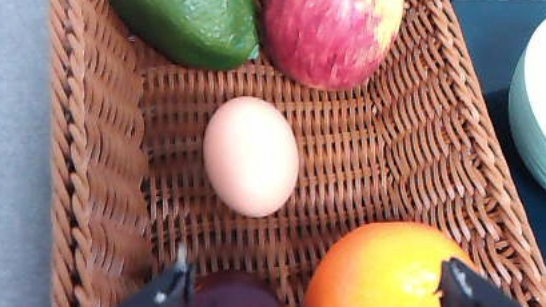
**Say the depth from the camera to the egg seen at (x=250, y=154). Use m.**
The egg seen at (x=250, y=154) sits about 0.271 metres away.

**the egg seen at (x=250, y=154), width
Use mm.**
Just about 44 millimetres.

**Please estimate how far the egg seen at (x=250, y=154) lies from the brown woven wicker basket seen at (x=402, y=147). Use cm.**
It's about 9.5 centimetres.

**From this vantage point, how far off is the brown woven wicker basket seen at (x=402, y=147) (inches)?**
Roughly 12.9 inches.

